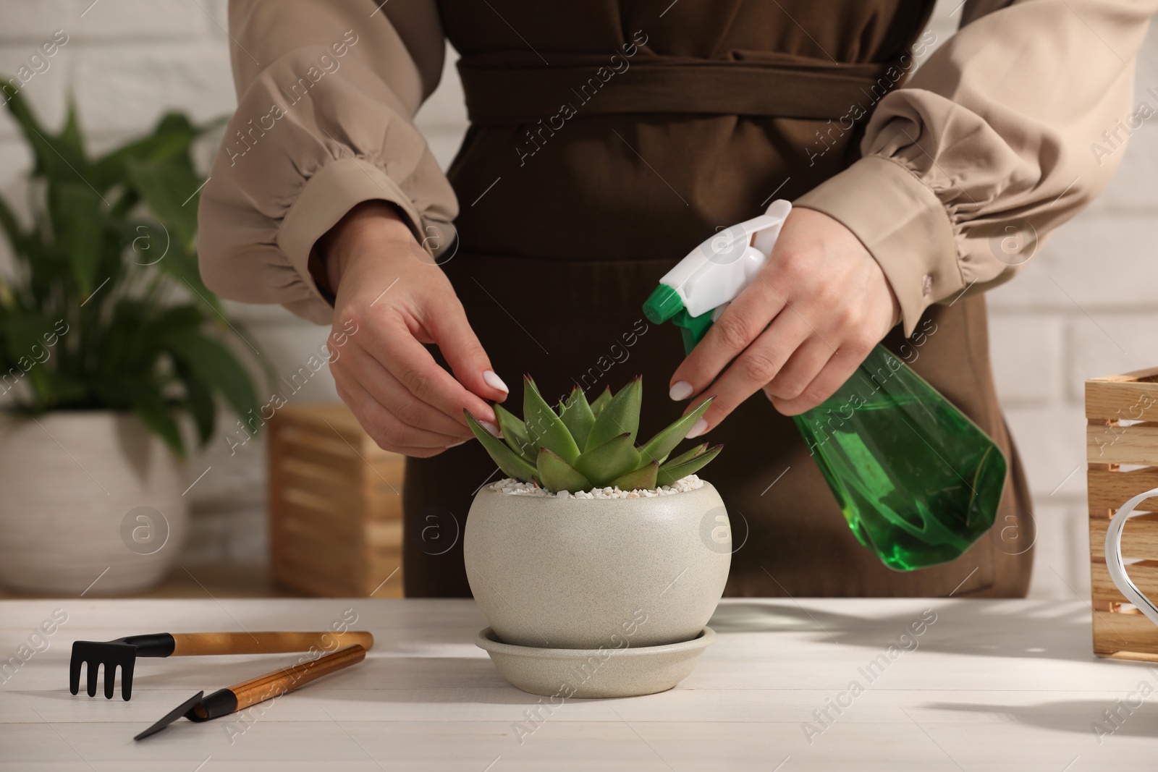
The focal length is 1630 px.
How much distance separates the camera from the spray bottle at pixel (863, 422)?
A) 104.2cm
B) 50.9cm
A) 104.2cm
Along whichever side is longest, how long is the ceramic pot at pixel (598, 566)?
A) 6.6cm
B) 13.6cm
B) 13.6cm
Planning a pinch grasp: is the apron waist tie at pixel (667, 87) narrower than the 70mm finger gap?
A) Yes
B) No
A) Yes
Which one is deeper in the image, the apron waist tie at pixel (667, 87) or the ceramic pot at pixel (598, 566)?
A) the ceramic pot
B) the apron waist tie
B) the apron waist tie
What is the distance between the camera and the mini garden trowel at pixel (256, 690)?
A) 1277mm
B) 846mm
B) 846mm
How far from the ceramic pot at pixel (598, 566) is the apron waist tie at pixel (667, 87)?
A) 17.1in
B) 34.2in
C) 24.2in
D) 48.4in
A) 17.1in
